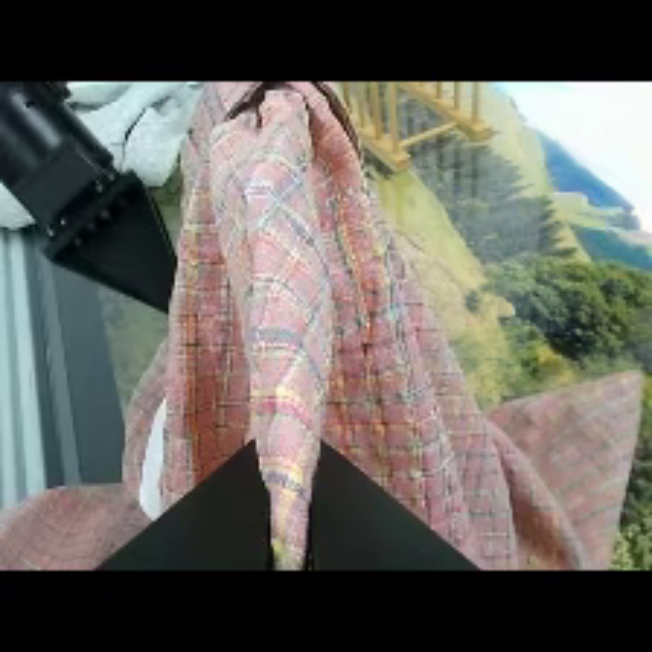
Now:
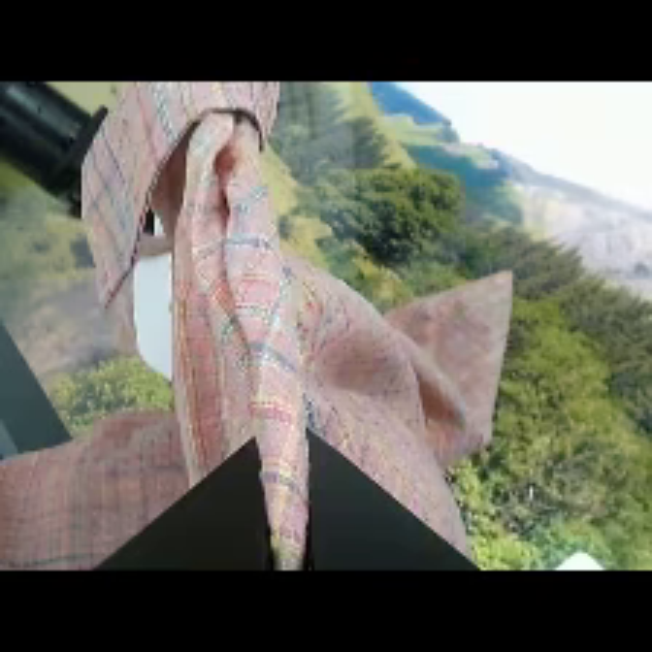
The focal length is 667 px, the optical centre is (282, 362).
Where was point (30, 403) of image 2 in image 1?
[103, 426]
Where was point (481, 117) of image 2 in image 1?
out of view
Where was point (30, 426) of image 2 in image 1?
[96, 450]
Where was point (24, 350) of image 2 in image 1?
[115, 373]
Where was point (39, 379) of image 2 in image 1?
[118, 404]
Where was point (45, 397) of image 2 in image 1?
[119, 423]
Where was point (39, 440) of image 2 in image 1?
[98, 466]
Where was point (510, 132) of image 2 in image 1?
out of view
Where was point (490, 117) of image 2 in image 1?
out of view
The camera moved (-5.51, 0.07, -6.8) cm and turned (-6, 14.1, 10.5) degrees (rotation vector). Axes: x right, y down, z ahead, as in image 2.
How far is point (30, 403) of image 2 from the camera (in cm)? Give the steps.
Same point in image 1: (103, 426)
Lens distortion: small
With the camera's turn undone = (103, 426) rotated by (6, -14.1, -10.5) degrees = (-76, 409)
Shift in x = -76 - 30 = -106 px
Pixels from centre = -76 - 282 = -358 px
Depth = (focal length * move right - pixels from centre * move ahead) / shift = (667 * (-5.51) - (-358) * (-6.8)) / (-106) = (-3675.17 - 2434.4) / (-106) = -6109.57 / (-106) = 57.6 cm
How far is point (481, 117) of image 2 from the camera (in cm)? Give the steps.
Same point in image 1: out of view, so can't triangulate
Estimated depth: about 73.6 cm
